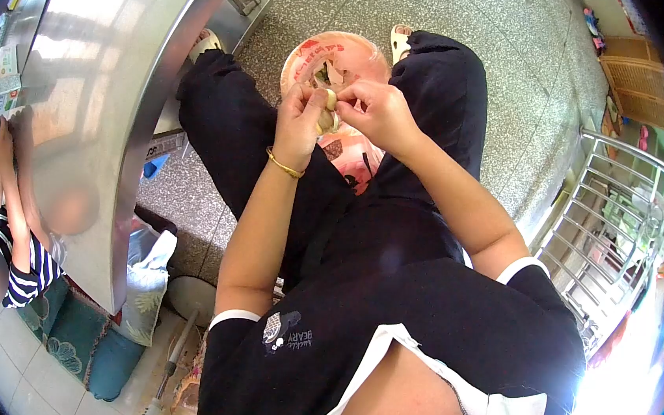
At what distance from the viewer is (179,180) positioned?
82.2 cm

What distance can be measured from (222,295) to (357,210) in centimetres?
24.1

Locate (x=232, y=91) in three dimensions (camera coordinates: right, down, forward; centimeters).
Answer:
(-14.6, -17.3, 31.0)

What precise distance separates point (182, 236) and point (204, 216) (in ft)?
0.552

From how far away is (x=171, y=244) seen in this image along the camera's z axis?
724 mm

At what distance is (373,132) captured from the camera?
0.275 meters

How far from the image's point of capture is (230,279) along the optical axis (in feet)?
0.995

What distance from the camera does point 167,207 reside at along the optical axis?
85.3cm

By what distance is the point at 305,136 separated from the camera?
28.3 cm

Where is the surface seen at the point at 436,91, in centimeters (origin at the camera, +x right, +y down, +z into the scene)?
(19.1, -20.6, 37.2)

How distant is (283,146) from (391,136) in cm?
12.9

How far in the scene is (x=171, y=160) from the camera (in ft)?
2.583

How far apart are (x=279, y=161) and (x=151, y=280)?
2.221ft

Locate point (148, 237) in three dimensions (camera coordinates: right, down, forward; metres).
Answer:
(-0.617, 0.102, 0.646)

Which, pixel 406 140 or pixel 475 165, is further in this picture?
pixel 475 165

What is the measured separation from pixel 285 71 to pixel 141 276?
743mm

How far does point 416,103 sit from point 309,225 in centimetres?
29.7

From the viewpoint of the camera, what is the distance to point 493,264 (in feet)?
0.811

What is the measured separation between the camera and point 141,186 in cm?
80.2
